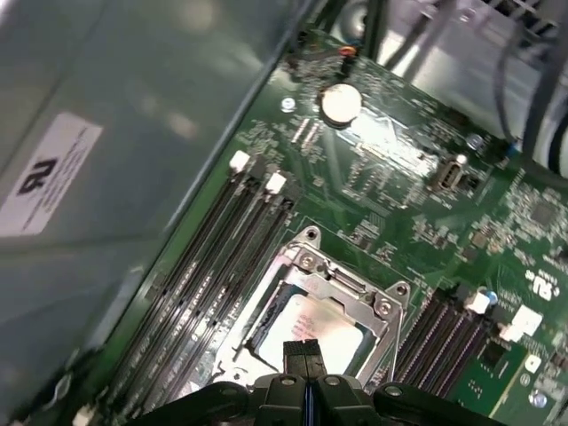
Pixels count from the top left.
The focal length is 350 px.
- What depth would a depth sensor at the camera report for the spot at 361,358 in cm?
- 18.2 cm.
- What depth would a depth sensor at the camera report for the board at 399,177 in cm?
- 18.6 cm.
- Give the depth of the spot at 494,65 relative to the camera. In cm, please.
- 19.9 cm.
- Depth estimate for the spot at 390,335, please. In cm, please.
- 18.3 cm.
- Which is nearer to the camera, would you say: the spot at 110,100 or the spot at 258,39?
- The spot at 110,100.
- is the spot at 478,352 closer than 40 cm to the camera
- Yes.
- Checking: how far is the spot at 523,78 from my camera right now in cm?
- 19.9 cm.
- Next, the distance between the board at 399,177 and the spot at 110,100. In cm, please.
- 14.7 cm.
